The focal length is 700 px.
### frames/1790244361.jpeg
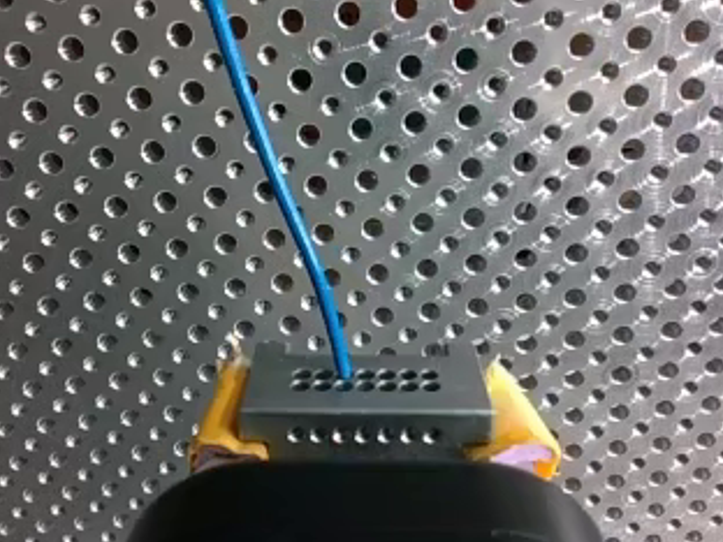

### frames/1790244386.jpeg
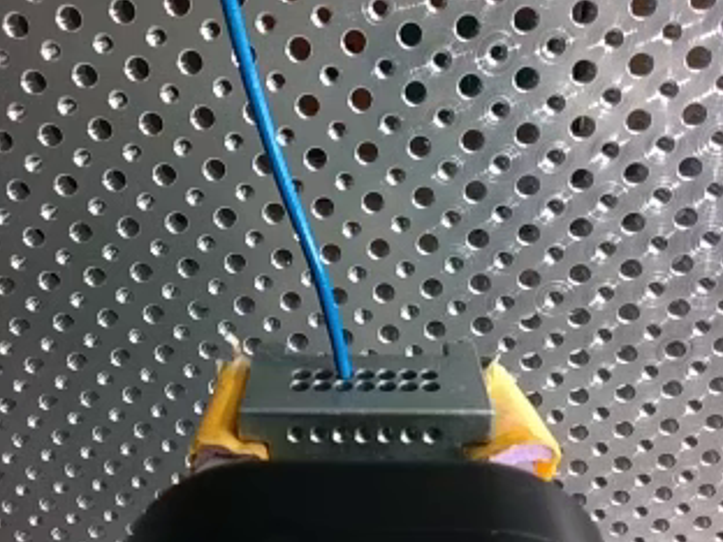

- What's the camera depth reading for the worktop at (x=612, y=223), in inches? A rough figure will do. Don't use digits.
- eleven inches
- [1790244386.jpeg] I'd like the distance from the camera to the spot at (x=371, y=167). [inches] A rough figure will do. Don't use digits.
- eleven inches
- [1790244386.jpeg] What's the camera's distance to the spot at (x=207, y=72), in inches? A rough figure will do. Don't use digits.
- ten inches
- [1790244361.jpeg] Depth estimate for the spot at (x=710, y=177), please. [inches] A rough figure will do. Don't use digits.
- eleven inches
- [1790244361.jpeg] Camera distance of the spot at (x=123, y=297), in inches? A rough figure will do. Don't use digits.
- twelve inches
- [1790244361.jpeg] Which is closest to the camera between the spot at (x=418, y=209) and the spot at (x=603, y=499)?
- the spot at (x=418, y=209)
